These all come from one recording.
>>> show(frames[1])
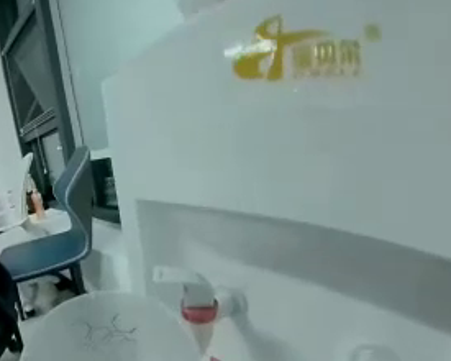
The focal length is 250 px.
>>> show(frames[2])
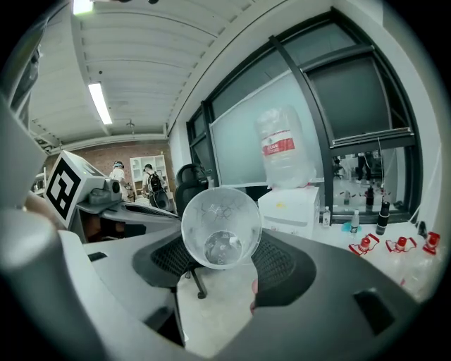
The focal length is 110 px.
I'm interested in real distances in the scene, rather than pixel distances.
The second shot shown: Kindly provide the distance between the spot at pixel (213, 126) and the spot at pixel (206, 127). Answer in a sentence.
A straight line from the spot at pixel (213, 126) to the spot at pixel (206, 127) would be 161 mm long.
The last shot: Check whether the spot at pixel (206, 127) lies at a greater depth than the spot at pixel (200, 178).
Yes.
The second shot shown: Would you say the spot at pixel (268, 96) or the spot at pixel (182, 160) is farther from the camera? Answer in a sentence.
For the spot at pixel (268, 96) versus the spot at pixel (182, 160), the deeper object is the spot at pixel (182, 160).
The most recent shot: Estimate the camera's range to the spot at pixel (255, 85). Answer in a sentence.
The estimated depth of the spot at pixel (255, 85) from the camera is 1139 mm.
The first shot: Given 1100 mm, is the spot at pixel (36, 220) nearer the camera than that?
No.
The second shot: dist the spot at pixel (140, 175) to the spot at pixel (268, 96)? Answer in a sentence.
A string stretched from the spot at pixel (140, 175) to the spot at pixel (268, 96) would measure 3466 mm.
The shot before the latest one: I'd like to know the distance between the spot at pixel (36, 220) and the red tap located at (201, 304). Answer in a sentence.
In the real scene, the spot at pixel (36, 220) and the red tap located at (201, 304) are separated by 1862 mm, point to point.
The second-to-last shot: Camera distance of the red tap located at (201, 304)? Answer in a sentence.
Measured from the camera, the red tap located at (201, 304) is 147 mm away.
